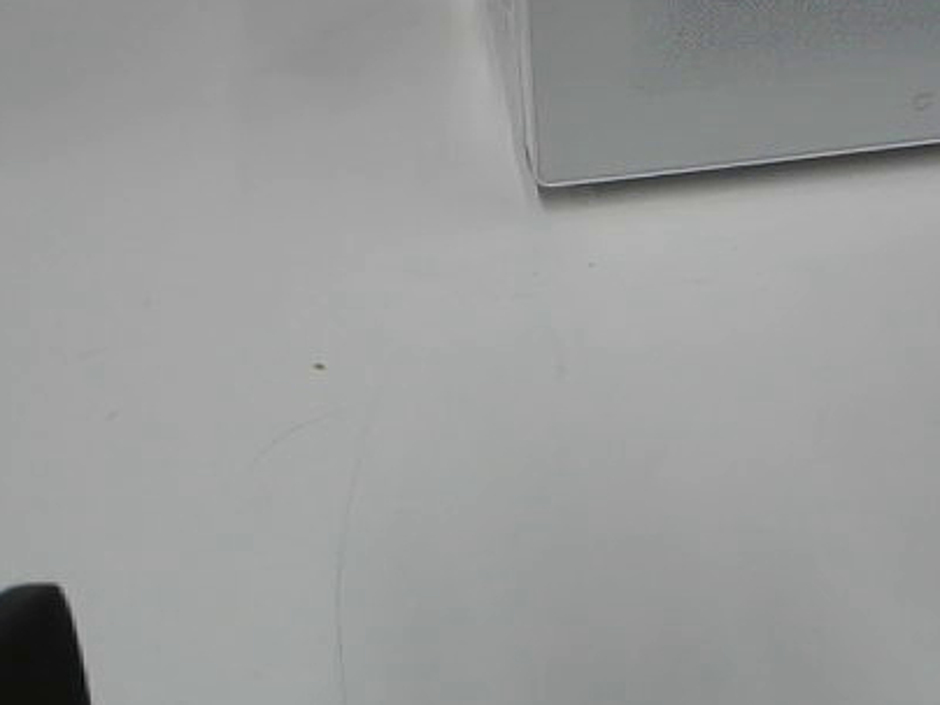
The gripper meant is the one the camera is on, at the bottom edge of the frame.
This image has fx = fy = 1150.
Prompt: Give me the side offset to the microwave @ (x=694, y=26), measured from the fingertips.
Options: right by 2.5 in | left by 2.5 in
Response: right by 2.5 in

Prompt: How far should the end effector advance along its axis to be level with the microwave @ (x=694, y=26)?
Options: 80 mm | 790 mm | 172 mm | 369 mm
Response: 369 mm

